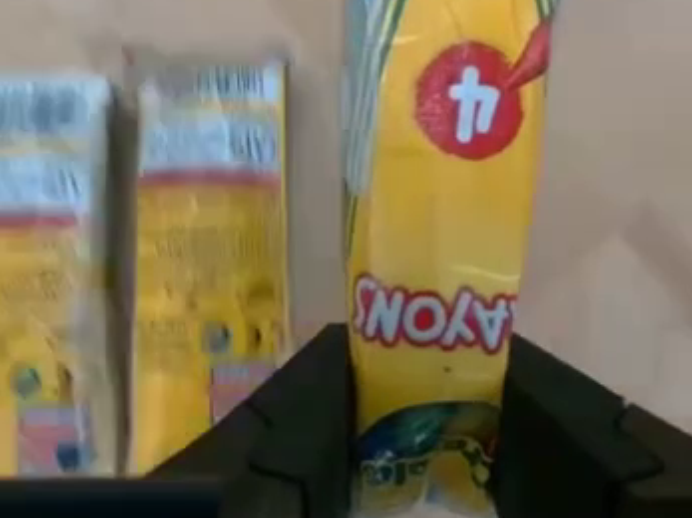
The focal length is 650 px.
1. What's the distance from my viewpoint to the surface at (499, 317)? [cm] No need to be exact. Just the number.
8
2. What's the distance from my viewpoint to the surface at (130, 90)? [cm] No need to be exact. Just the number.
16
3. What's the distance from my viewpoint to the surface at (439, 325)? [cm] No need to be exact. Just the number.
8
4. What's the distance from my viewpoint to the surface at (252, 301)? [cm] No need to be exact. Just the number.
13
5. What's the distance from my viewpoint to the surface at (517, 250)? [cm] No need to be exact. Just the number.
8
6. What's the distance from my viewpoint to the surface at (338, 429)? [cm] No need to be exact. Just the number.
8
